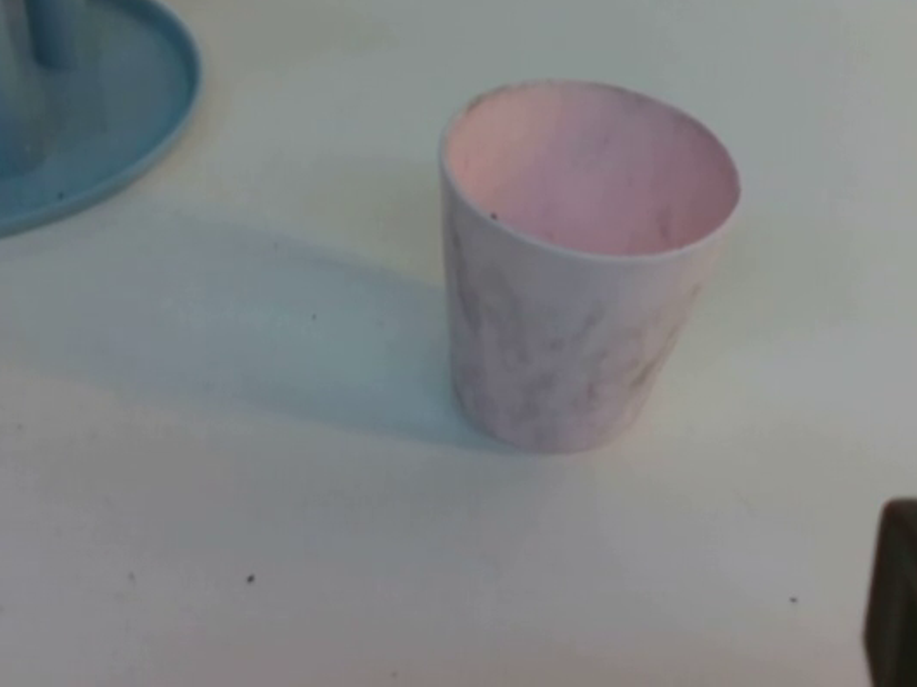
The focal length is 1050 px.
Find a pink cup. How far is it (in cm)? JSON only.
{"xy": [590, 198], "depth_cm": 31.4}
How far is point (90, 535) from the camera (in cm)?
26.3
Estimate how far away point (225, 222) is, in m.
0.36
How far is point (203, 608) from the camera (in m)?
0.25
